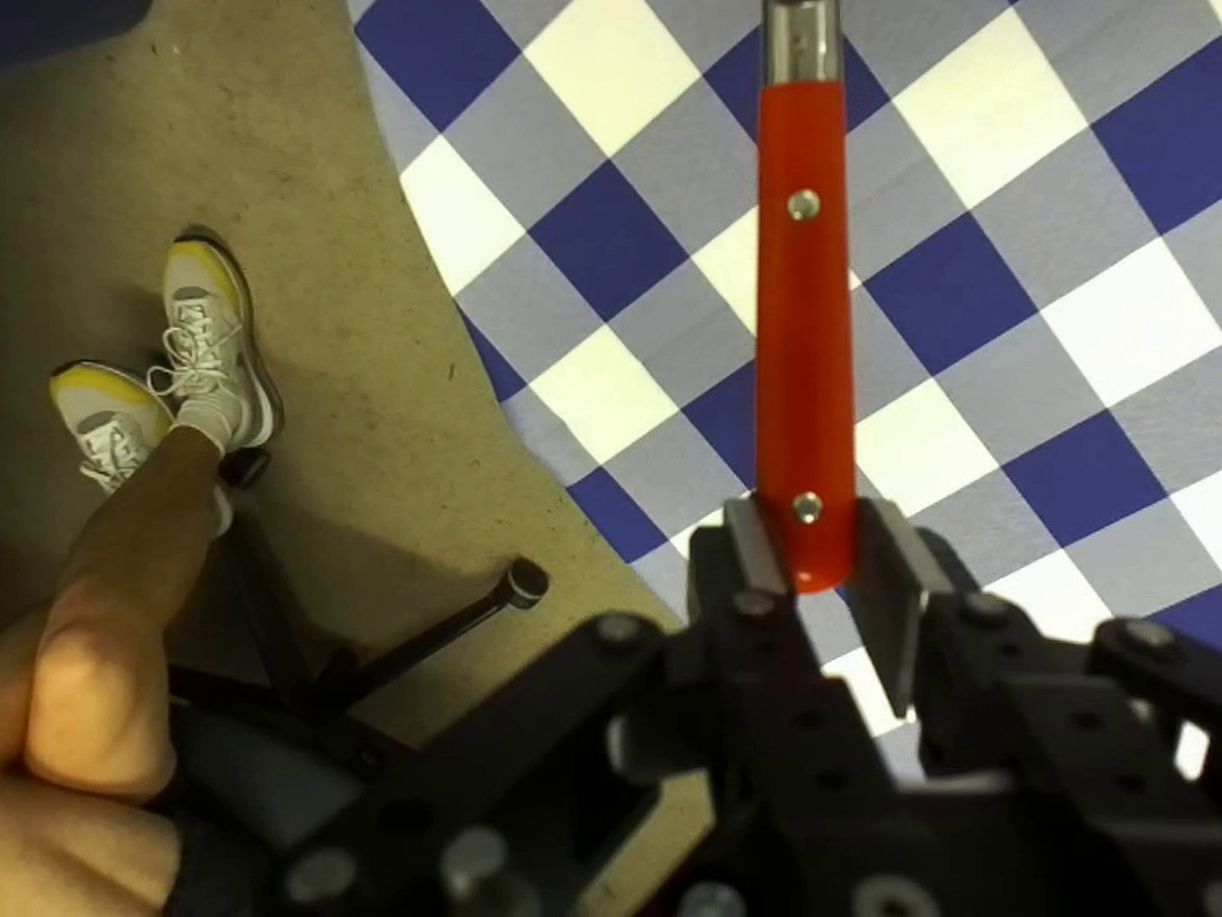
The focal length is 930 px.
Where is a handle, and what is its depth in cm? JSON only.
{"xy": [803, 306], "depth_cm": 16.4}
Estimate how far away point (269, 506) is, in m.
1.435
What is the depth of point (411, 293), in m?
1.222
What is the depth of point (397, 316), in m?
1.243
